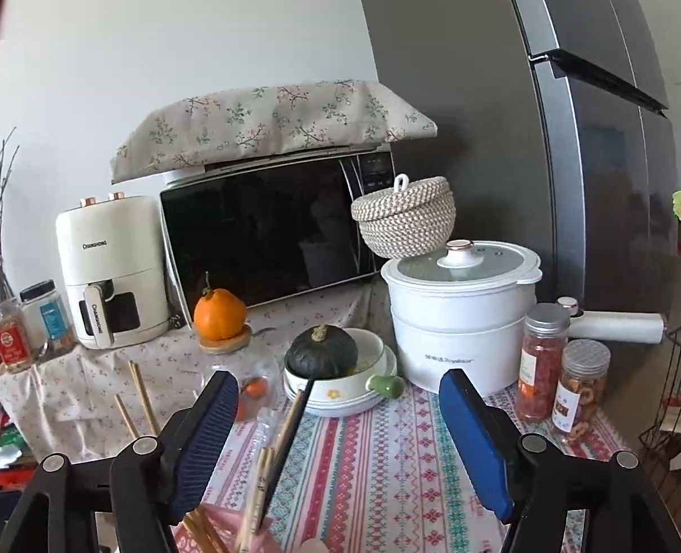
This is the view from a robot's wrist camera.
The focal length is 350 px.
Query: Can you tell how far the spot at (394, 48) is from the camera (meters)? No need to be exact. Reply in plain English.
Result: Looking through the camera, the spot at (394, 48) is about 0.80m away.
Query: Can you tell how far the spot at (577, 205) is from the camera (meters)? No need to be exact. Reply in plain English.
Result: Looking through the camera, the spot at (577, 205) is about 0.48m away.
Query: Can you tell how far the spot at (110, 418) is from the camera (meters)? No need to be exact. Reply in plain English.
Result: Looking through the camera, the spot at (110, 418) is about 0.55m away.
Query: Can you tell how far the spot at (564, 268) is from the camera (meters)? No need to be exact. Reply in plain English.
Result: Looking through the camera, the spot at (564, 268) is about 0.54m away.
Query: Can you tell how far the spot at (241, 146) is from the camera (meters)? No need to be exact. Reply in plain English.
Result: Looking through the camera, the spot at (241, 146) is about 0.54m away.
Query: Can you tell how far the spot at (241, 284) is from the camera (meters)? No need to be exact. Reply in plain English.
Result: Looking through the camera, the spot at (241, 284) is about 0.61m away.
